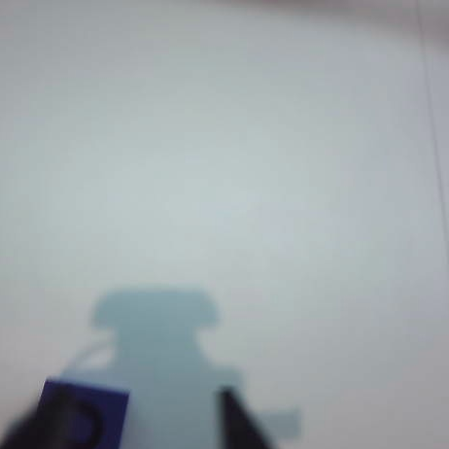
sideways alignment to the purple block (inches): 1.9 to the left
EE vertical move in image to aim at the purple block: down
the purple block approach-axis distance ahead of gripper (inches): 4.0
